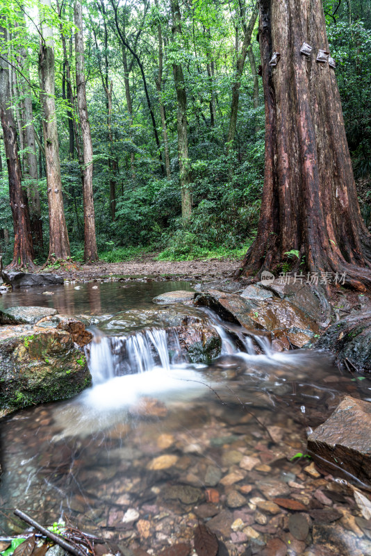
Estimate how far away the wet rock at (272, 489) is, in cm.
204.1
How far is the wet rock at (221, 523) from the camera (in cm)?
181.8
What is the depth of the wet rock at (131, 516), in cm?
190.6
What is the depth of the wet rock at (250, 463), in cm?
232.4
